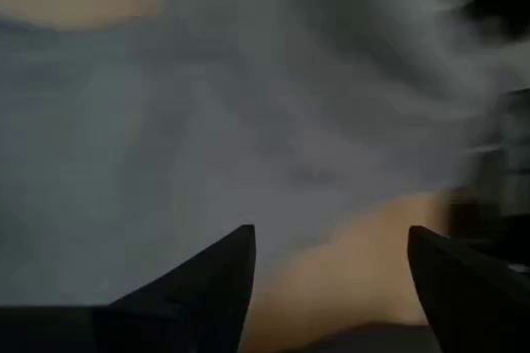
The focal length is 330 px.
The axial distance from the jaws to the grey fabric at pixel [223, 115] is 14.8 cm.
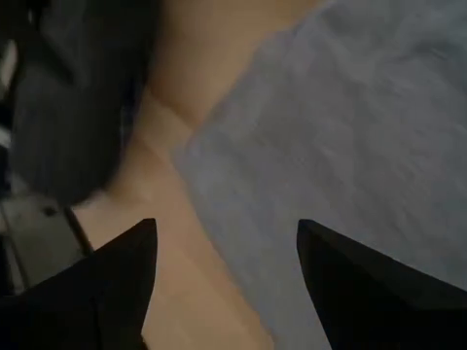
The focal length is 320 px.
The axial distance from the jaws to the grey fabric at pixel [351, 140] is 10.3 cm.
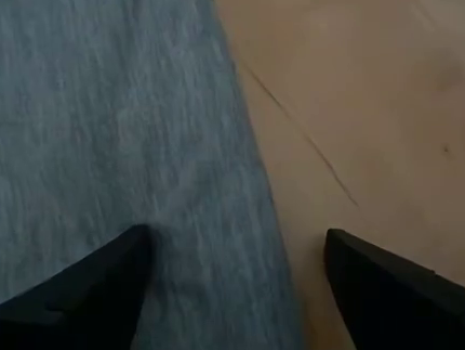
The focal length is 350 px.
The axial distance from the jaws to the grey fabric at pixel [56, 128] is 1.7 cm.
